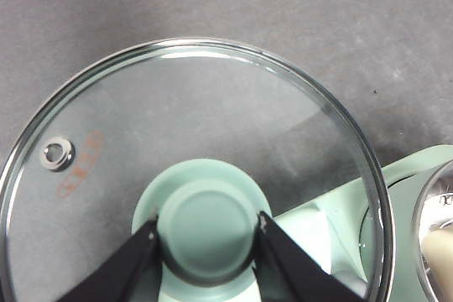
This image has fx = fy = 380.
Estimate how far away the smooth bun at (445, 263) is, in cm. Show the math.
Physical size ≈ 5.7 cm
Opposite edges: (445, 227), (445, 300)
Apparent size = 300 − 227 = 73 px
Depth = focal length × physical size ÷ apparent size = 380 × 5.7 ÷ 73 = 29.7 cm
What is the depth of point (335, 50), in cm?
48.3
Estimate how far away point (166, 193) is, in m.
0.12
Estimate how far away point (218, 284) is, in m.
0.10
